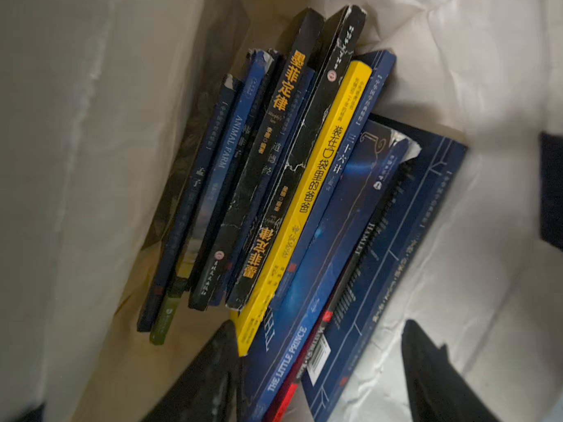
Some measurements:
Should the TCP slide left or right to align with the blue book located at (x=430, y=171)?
Right

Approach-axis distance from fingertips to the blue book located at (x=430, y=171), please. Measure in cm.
7.4 cm

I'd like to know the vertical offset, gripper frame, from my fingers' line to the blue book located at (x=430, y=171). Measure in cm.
Up 2.4 cm

